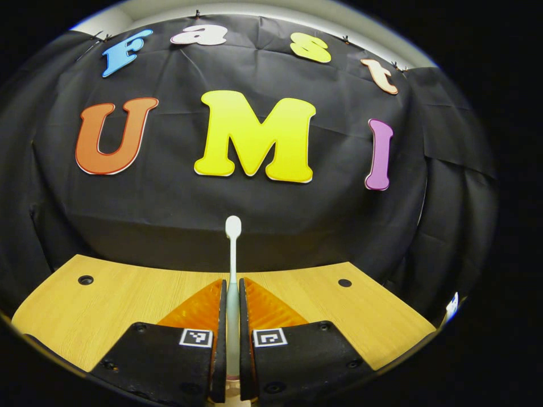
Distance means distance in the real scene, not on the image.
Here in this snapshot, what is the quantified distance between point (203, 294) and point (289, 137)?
0.496m

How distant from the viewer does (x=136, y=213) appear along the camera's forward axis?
38.2 cm

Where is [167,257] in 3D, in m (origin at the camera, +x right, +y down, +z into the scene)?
(-0.280, 0.170, 0.420)

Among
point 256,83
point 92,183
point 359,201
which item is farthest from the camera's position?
point 359,201

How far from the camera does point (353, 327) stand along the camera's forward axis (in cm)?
30.6

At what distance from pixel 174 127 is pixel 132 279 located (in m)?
0.484

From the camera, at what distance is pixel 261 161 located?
479 mm

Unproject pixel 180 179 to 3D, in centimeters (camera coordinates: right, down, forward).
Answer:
(-23.0, -7.3, 42.0)

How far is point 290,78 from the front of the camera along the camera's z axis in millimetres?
484

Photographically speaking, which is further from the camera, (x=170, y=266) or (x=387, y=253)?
(x=387, y=253)

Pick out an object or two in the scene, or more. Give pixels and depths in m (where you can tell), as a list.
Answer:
- toothbrush (232,249)
- desk (123,300): 0.243 m

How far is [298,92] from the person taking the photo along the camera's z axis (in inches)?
19.50

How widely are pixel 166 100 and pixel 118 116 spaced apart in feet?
0.529

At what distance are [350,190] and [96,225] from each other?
81.2 cm

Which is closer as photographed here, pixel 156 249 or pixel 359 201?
pixel 156 249

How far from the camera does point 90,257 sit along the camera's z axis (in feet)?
1.079

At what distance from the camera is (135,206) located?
380mm

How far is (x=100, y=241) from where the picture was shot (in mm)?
344
